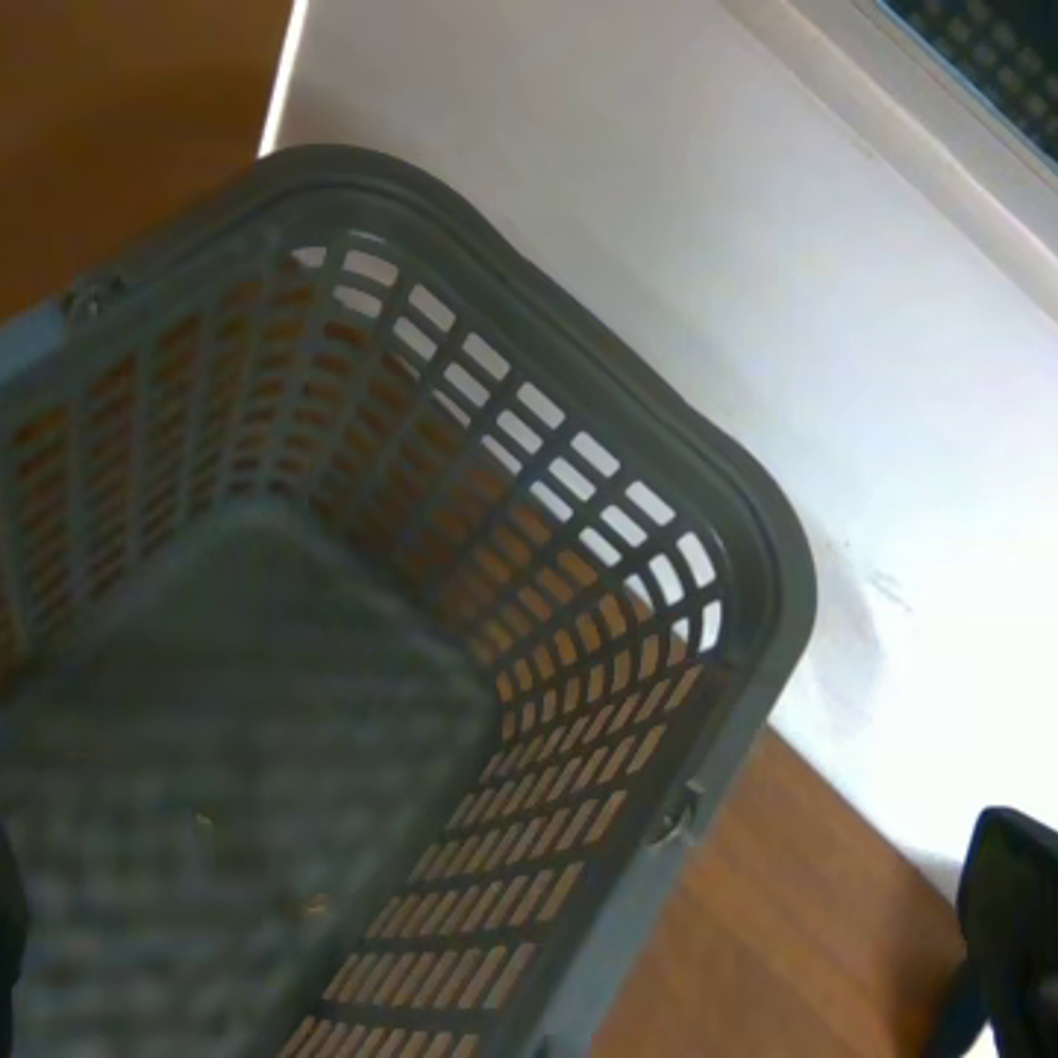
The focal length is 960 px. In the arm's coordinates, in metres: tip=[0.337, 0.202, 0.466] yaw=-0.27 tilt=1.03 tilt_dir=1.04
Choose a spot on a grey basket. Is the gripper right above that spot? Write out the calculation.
Grey basket: at (324, 368)
Where the gripper would land: (118, 1028)
Gap right in the picture ~ 0.033 m
Gap up in the picture ~ 0.310 m
Picture right, in the arm's axes = (cos(yaw), sin(yaw)) = (cos(-0.27), sin(-0.27)) = (0.964, -0.267)
Picture up, in the arm's axes = (-sin(yaw), cos(yaw)) = (0.267, 0.964)
Move = gap right * picture right + gap up * picture up = 0.033 * (0.964, -0.267) + 0.310 * (0.267, 0.964) = (0.115, 0.290) m
Target = tip + move = (0.337, 0.202) + (0.115, 0.290) = (0.452, 0.492) m
Distance to move = sqrt(0.115**2 + 0.290**2) = 0.312 m
Lined up (within 0.02 m)? 0.312 >= 0.02, so no
